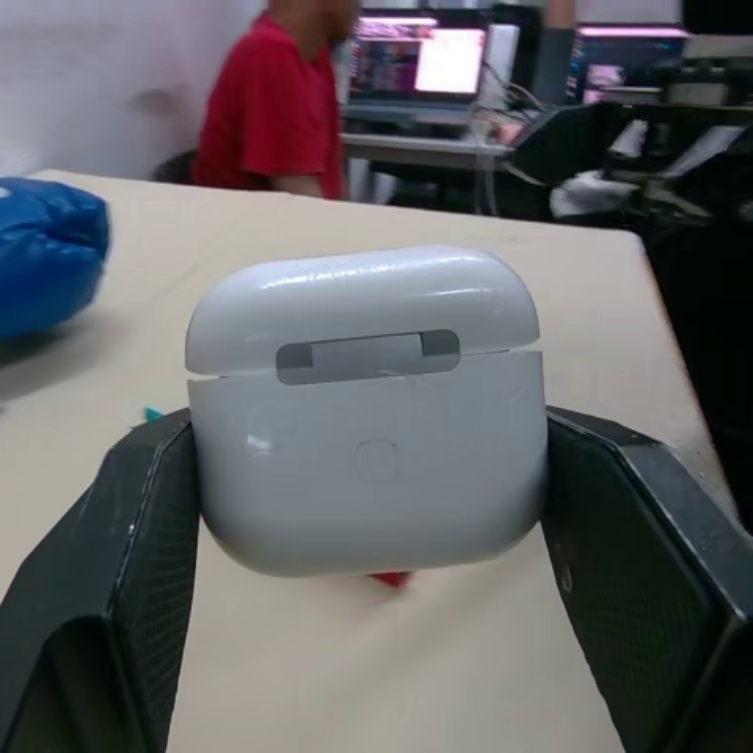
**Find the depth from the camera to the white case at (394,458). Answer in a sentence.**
In camera coordinates, the white case at (394,458) has a depth of 8.6 centimeters.

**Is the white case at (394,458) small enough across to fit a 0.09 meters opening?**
Yes

